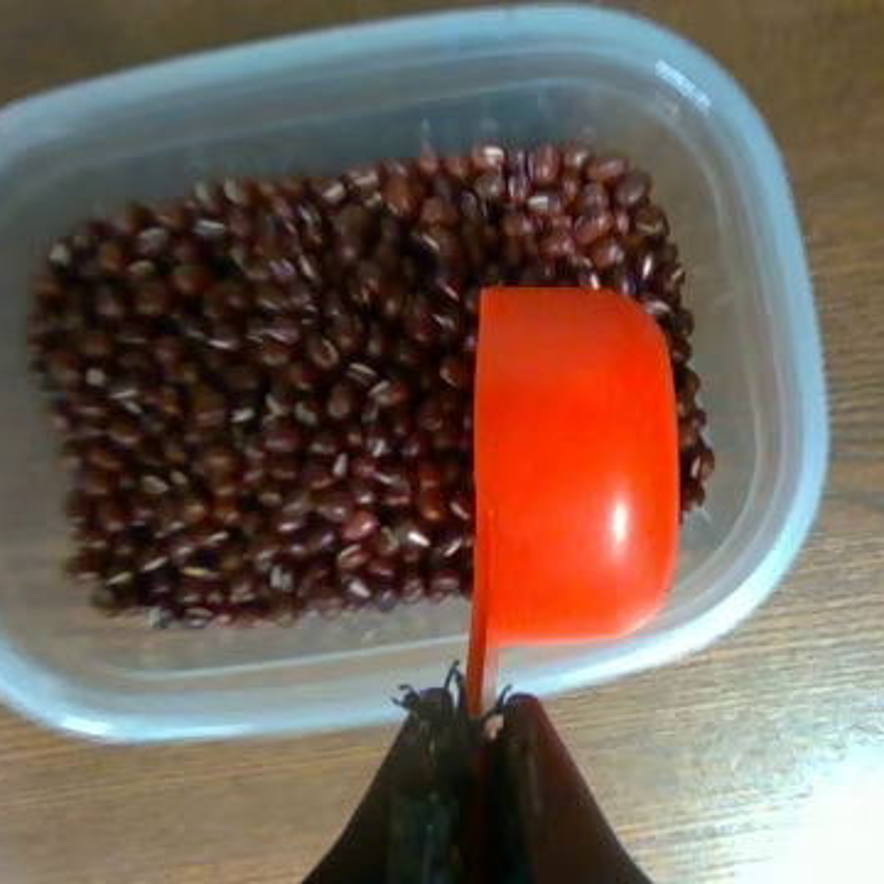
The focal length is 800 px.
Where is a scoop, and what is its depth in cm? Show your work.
Position in the image: (578, 428)
Edges: (477, 499), (678, 505)
Size in pixels = sqrt((678 - 477)**2 + (505 - 499)**2) = 201 px
Real size ~ 2.8 cm
Distance = focal length * real size / size in pixels = 800 * 2.8 / 201 = 11.1 cm
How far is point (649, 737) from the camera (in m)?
0.206
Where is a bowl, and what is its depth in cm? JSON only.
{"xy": [516, 74], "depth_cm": 14.1}
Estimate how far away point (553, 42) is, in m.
0.137
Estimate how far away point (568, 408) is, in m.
0.106
